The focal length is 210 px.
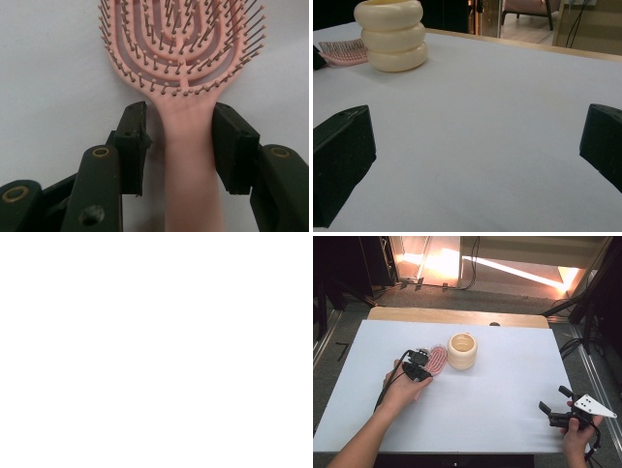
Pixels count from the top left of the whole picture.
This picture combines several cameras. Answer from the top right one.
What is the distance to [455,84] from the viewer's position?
30.1cm

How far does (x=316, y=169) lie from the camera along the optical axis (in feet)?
0.18

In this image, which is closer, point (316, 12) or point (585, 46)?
point (316, 12)

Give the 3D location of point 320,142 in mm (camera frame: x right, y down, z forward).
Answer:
(-43, 8, 60)

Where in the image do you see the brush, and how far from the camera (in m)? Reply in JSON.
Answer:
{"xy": [345, 51], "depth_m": 0.383}

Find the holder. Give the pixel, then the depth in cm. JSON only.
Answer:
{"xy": [390, 37], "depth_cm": 30.3}

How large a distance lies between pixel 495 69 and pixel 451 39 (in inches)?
7.69

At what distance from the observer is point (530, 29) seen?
3.18 metres

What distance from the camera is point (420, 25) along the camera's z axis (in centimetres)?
32.7

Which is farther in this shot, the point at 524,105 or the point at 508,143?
the point at 524,105

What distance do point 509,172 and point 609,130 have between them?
4.06 inches

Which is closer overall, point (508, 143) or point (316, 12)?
point (508, 143)

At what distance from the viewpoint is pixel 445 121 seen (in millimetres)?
232

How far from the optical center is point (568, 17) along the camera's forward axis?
1338 mm

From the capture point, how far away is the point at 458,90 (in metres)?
0.29

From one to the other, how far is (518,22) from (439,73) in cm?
369.0

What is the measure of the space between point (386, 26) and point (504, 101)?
0.20 meters

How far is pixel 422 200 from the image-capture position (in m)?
0.15

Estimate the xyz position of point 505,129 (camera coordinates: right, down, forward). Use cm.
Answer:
(3.9, 1.4, 21.6)
